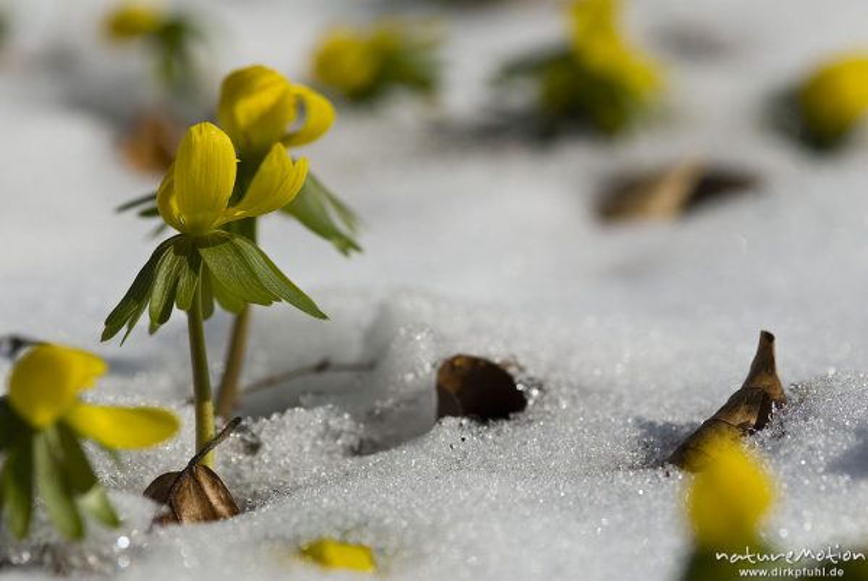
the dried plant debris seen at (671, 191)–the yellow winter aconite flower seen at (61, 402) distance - 34 centimetres.
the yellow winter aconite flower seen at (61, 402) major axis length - 3 centimetres.
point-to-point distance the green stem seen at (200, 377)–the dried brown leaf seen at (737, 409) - 11 centimetres.
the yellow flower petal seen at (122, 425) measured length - 2 centimetres.
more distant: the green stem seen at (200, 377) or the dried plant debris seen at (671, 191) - The dried plant debris.
